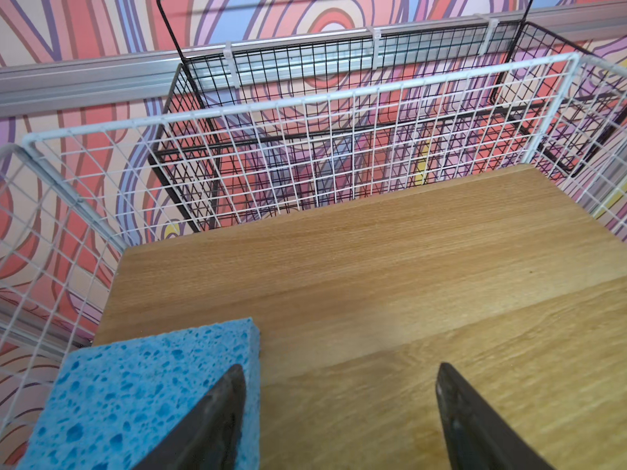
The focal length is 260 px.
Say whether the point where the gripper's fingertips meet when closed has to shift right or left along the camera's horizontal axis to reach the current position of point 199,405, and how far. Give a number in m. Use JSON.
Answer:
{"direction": "left", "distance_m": 0.040}

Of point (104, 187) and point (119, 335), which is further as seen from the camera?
point (104, 187)

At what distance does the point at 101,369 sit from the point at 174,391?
33 mm

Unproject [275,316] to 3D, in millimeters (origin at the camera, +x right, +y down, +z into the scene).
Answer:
(-18, 38, 137)

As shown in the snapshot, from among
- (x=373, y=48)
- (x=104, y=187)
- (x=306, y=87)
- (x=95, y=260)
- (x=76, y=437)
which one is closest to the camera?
(x=76, y=437)

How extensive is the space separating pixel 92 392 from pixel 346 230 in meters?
0.132

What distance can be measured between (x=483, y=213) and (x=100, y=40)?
379 mm

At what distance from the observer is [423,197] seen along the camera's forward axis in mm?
177

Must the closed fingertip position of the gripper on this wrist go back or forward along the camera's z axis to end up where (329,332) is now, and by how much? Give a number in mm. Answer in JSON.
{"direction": "forward", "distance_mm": 33}

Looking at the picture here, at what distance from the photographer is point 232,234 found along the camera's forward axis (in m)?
0.176

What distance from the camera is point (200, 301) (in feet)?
0.484

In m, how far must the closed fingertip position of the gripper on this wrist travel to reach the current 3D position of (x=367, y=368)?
0.026

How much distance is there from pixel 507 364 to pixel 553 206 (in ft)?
0.379

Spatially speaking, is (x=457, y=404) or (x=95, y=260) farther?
(x=95, y=260)

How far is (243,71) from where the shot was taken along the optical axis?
0.891 feet

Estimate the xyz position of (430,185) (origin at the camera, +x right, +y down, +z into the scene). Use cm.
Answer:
(8.6, -3.4, 18.4)

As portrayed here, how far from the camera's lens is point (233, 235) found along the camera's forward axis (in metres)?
0.176

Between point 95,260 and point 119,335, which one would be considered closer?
point 119,335

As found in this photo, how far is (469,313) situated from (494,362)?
0.073 feet

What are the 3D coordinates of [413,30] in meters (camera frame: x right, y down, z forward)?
(0.106, -0.201, 0.264)

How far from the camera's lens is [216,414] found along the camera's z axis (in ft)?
0.255

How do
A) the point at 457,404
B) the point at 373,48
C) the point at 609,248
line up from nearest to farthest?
the point at 457,404 < the point at 609,248 < the point at 373,48

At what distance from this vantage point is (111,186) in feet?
1.271

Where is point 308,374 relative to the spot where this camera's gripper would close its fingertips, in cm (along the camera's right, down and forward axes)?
(-1.1, 0.8, 2.3)

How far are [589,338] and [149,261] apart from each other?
0.235 m

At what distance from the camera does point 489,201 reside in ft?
0.551

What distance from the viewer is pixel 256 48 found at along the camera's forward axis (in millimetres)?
259
